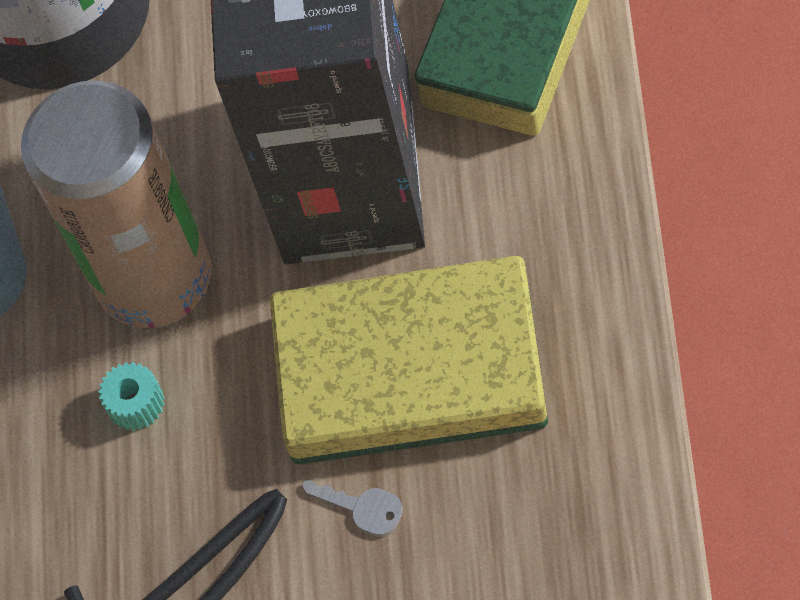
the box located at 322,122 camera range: 101.4 centimetres
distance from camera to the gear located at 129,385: 110.1 centimetres
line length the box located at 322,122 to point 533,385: 14.4 centimetres
